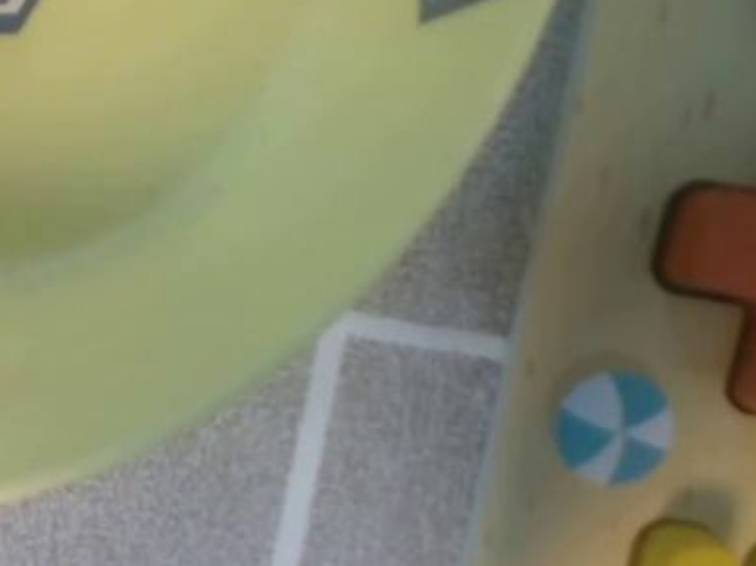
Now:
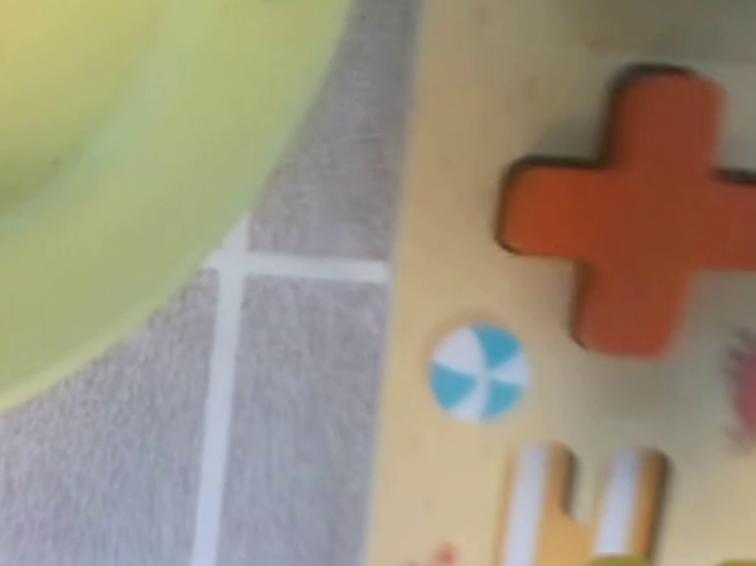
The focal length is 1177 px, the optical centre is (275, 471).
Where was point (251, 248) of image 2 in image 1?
[356, 308]
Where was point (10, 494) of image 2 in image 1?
[54, 560]
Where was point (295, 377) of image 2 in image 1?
[392, 458]
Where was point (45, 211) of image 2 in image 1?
[132, 242]
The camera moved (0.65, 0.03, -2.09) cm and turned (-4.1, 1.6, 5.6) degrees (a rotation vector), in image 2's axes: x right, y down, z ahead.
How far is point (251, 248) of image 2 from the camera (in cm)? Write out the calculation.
Match in image 1: (356, 308)
Lens distortion: small
With the camera's turn undone = (356, 308) rotated by (4.1, -1.6, -5.6) degrees = (303, 216)
Disparity in x = 303 - 251 = 52 px
Pixels from centre = 303 - 275 = 28 px
Depth = (focal length * move right - pixels from centre * move ahead) / disparity = (1177 * 0.65 - 28 * (-2.09)) / 52 = (765.05 - (-58.52)) / 52 = 823.57 / 52 = 15.8 cm
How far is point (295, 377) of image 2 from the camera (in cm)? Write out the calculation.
Match in image 1: (392, 458)
Lens distortion: small
With the camera's turn undone = (392, 458) rotated by (4.1, -1.6, -5.6) degrees = (353, 364)
Disparity in x = 353 - 295 = 58 px
Pixels from centre = 353 - 275 = 78 px
Depth = (focal length * move right - pixels from centre * move ahead) / disparity = (1177 * 0.65 - 78 * (-2.09)) / 58 = (765.05 - (-163.02)) / 58 = 928.07 / 58 = 16.0 cm
